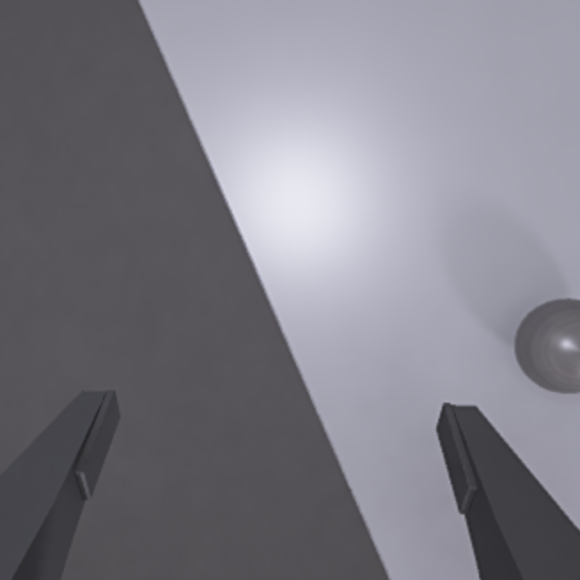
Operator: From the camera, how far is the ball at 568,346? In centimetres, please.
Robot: Approximately 29.8 centimetres.
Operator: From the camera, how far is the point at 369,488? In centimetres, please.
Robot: Approximately 37.5 centimetres.
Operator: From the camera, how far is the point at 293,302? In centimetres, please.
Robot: Approximately 38.3 centimetres.
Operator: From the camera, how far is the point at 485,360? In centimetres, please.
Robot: Approximately 35.9 centimetres.
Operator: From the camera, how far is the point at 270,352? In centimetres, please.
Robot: Approximately 115.4 centimetres.
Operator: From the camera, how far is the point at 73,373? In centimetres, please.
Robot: Approximately 124.3 centimetres.
